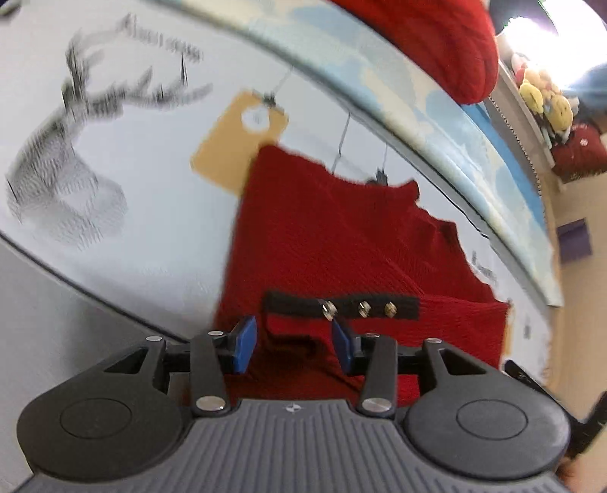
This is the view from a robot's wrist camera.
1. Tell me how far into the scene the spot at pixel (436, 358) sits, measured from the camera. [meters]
Approx. 0.079 meters.
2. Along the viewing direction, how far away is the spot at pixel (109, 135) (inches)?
Approx. 7.1 inches.
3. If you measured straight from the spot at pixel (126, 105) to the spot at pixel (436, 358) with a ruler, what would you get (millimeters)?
Approx. 280 millimeters.
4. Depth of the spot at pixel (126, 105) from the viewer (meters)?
Approx. 0.192 meters.
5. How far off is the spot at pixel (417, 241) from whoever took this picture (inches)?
Approx. 12.7 inches.
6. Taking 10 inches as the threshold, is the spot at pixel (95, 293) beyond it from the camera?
No.
